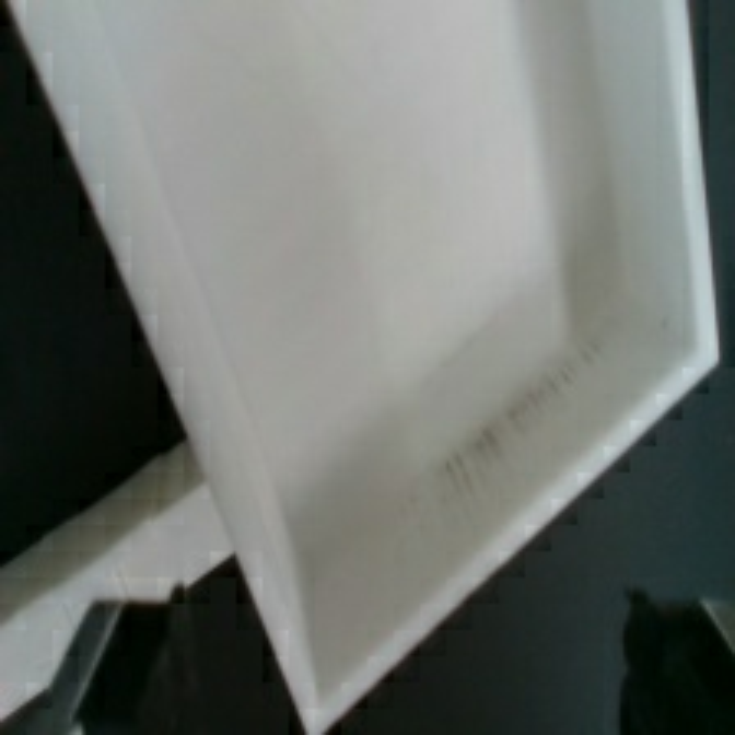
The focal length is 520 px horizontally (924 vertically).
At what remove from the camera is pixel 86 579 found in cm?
18.9

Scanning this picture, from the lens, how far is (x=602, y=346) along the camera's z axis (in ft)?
0.416

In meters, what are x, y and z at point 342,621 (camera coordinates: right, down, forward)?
(-0.007, 0.033, 0.118)

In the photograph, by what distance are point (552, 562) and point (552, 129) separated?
0.185 meters

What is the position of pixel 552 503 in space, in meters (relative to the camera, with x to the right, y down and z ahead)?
(0.039, 0.017, 0.112)

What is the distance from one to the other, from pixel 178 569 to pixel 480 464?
0.124 meters

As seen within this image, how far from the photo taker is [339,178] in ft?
0.365

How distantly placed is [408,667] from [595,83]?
0.194 meters

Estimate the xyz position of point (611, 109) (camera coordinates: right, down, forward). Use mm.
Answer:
(55, -33, 121)

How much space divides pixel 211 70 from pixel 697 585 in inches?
12.51

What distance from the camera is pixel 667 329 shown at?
119 millimetres

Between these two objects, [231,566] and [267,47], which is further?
[231,566]

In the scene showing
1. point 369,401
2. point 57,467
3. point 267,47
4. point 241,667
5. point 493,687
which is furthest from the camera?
point 493,687

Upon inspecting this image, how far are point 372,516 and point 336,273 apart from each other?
0.037 meters

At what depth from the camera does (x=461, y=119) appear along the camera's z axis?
0.380 feet

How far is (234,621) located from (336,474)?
0.452 ft

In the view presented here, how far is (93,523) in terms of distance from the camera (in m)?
0.206

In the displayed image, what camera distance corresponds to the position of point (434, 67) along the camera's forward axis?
0.367ft

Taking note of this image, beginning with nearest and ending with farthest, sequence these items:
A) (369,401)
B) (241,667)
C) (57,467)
(369,401) → (57,467) → (241,667)

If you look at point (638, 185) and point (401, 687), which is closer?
point (638, 185)

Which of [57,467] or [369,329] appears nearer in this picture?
[369,329]

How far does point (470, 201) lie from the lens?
0.394ft

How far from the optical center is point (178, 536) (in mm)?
193
